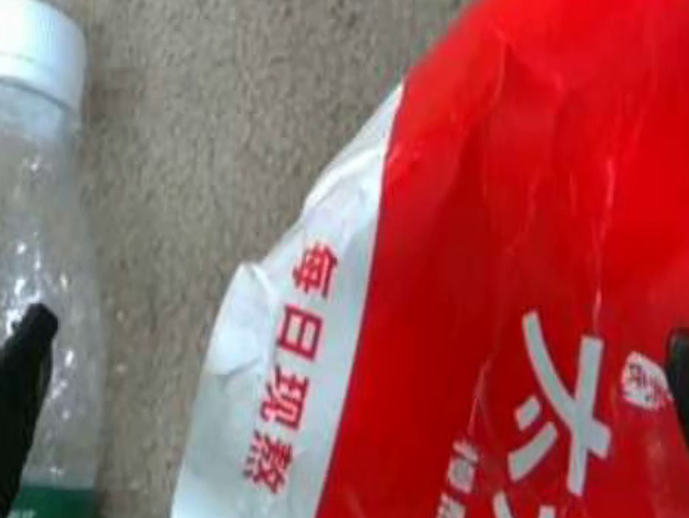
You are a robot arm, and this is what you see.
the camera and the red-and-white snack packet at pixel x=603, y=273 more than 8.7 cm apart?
Yes.
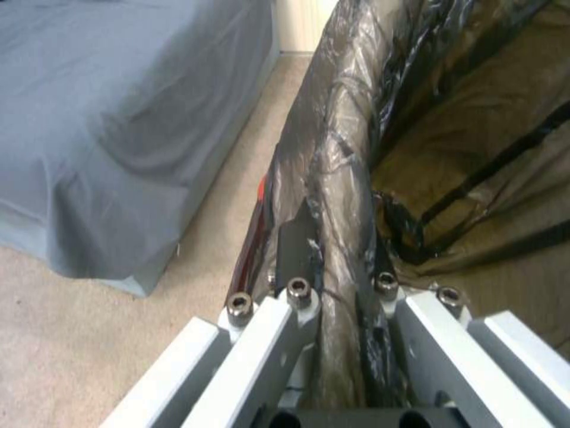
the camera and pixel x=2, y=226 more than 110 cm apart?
No.
